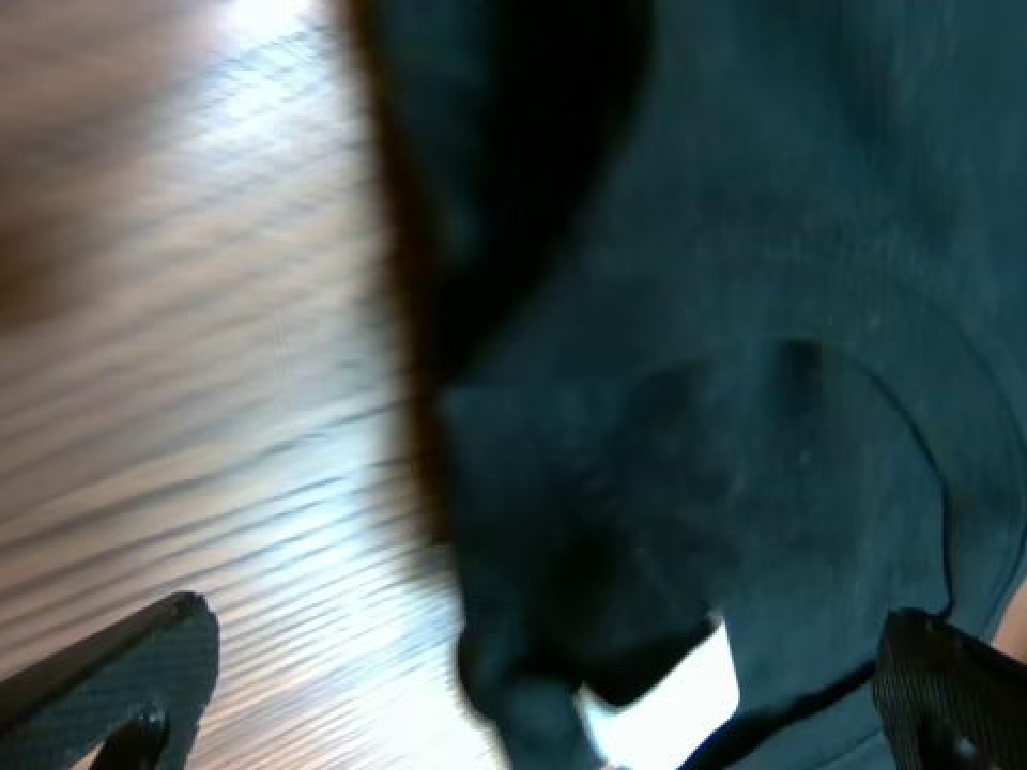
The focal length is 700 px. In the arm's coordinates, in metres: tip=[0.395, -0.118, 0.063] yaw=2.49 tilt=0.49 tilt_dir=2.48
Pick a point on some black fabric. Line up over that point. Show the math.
Black fabric: pixel (687, 157)
Spot straight below the gripper: (392, 411)
Error right in the image ≈ 0.058 m
Error up in the image ≈ 0.052 m
Image right, in the arm's axes = (cos(yaw), sin(yaw)) = (cos(2.49), sin(2.49)) = (-0.795, 0.606)
Image up, in the arm's axes = (-sin(yaw), cos(yaw)) = (-0.606, -0.795)
Move = error right × image right + error up × image up = 0.058 × (-0.795, 0.606) + 0.052 × (-0.606, -0.795) = (-0.078, -0.006) m
Target = tip + move = (0.395, -0.118) + (-0.078, -0.006) = (0.317, -0.124) m
Length of the move = √((-0.078)² + (-0.006)²) = 0.078 m
Lined up to begin with (within 0.02 m)? 0.078 ≥ 0.02, so no
